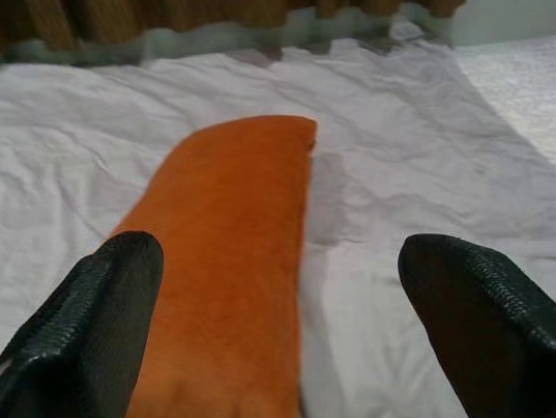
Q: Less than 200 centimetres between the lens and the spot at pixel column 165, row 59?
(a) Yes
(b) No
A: a
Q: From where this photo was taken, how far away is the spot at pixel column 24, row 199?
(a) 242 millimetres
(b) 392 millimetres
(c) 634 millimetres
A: c
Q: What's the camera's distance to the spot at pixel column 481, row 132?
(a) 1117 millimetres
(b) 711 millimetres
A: b
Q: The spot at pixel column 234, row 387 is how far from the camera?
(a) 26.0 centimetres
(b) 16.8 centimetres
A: a
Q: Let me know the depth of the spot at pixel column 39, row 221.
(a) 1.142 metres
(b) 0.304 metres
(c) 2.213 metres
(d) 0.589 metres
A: d
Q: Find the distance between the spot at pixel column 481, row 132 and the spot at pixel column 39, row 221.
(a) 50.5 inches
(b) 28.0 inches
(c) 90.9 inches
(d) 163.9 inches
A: b
